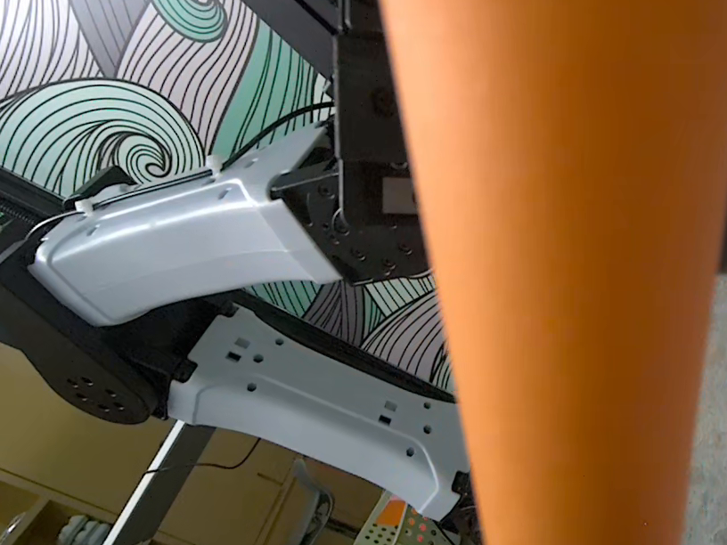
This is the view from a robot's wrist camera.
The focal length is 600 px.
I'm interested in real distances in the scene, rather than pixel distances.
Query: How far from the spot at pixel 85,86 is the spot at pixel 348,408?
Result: 50.1 cm
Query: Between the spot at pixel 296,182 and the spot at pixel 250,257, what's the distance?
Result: 4.9 cm
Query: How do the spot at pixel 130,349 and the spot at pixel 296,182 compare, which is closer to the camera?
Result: the spot at pixel 296,182
